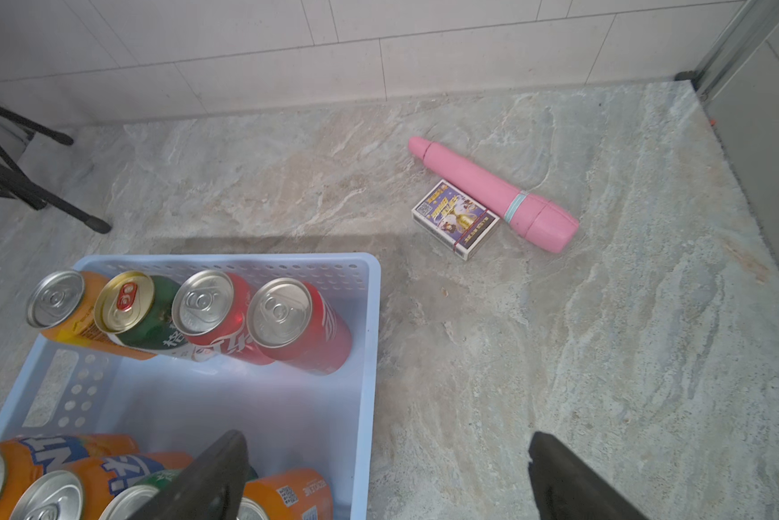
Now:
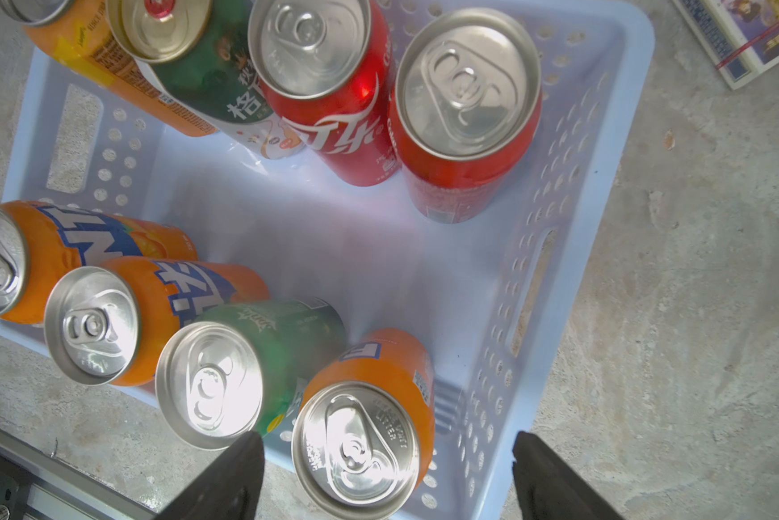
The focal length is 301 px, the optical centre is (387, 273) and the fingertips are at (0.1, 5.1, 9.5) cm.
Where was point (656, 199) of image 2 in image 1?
[449, 326]
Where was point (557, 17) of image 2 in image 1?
[338, 261]
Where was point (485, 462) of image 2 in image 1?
out of view
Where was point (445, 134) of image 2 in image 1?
[274, 336]
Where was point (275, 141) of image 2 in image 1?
[200, 351]
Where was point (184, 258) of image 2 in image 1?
[125, 453]
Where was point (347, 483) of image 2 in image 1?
out of view
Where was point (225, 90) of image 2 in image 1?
[161, 334]
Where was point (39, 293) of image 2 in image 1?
[6, 507]
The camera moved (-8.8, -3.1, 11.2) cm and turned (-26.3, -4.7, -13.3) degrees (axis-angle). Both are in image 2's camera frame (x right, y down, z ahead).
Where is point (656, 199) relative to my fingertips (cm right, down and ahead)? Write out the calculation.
In image 1: (449, 326)
Lens distortion: small
Corrected for the turn = (449, 326) rotated by (26.3, 4.7, 13.3) degrees = (479, 203)
Shift in x = 479 − 656 = -177 px
Pixels from centre = 479 − 387 = 92 px
Depth = (focal length × move right − pixels from centre × move ahead) / shift = (301 × (-8.8) − 92 × 11.2) / (-177) = (-2648.8 − 1030.4) / (-177) = -3679.2 / (-177) = 20.8 cm
Right of the camera ≈ 18.7 cm
Down from the camera ≈ -4.8 cm
From the fingertips = (right, down, depth) − fingertips = (18.7, -4.8, 20.8) − (0.1, 5.1, 9.5) = (18.6, -9.9, 11.3) cm
Between the fingers? no
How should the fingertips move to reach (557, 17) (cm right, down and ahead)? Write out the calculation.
In image 1: (338, 261)
Lens distortion: small
Corrected for the turn = (338, 261) rotated by (26.3, 4.7, 13.3) degrees = (380, 101)
Shift in x = 380 − 557 = -177 px
Pixels from centre = 380 − 387 = -7 px
Depth = (focal length × move right − pixels from centre × move ahead) / shift = (301 × (-8.8) − (-7) × 11.2) / (-177) = (-2648.8 − (-78.4)) / (-177) = -2570.4 / (-177) = 14.5 cm
Right of the camera ≈ 8.2 cm
Down from the camera ≈ -11.5 cm
From the fingertips = (right, down, depth) − fingertips = (8.2, -11.5, 14.5) − (0.1, 5.1, 9.5) = (8.1, -16.6, 5.0) cm
Between the fingers? no
